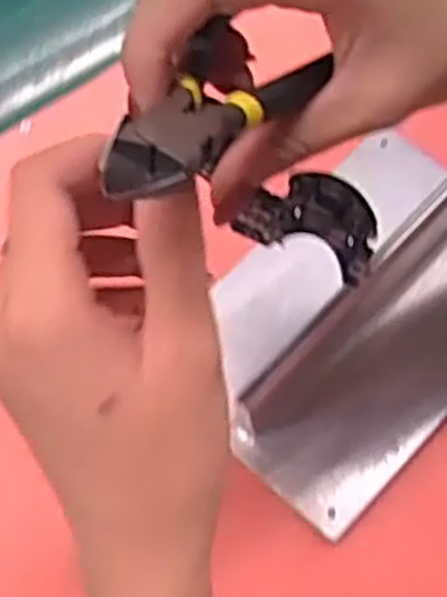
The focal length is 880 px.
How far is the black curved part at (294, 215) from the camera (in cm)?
31.9
